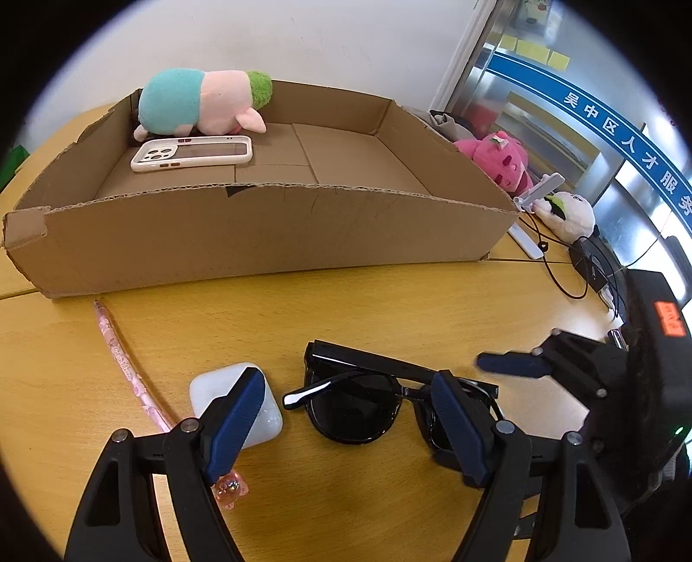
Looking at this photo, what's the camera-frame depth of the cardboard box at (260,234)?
about 140 millimetres
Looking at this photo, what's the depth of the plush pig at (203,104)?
about 223 millimetres
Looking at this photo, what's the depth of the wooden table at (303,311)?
about 177 millimetres
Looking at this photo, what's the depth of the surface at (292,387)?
about 144 millimetres
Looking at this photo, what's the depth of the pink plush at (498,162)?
about 443 millimetres
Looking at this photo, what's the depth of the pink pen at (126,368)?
about 107 millimetres
